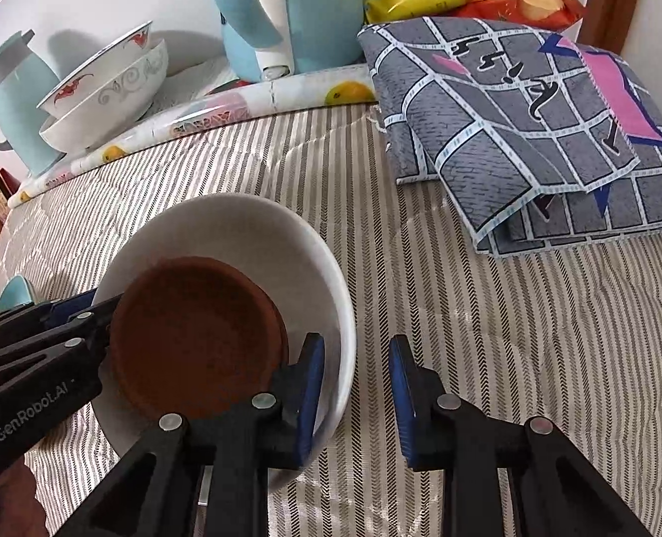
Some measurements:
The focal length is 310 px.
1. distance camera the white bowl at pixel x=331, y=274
approximately 10.1 cm
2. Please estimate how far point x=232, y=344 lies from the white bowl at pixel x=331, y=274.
approximately 5.1 cm
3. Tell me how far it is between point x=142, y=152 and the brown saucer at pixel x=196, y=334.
approximately 24.1 cm
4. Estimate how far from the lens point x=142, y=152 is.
approximately 25.4 cm
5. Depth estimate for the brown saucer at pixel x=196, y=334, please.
approximately 11.7 cm
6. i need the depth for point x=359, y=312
approximately 15.5 cm
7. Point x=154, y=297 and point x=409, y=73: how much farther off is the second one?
approximately 3.2 cm
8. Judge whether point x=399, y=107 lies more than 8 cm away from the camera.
yes
